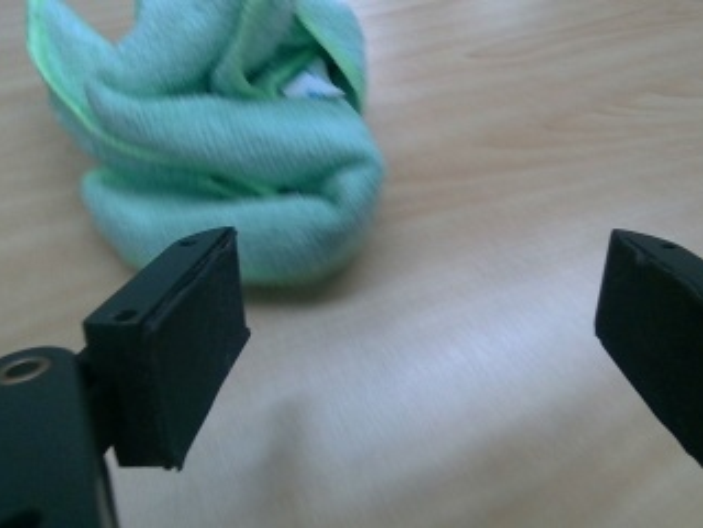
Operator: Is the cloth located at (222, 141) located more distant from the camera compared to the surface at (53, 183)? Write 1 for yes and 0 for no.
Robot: 0
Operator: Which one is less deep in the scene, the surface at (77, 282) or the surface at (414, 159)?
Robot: The surface at (77, 282)
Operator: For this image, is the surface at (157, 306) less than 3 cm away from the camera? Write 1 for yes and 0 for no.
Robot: 0
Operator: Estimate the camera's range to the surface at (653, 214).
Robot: 17.2 cm
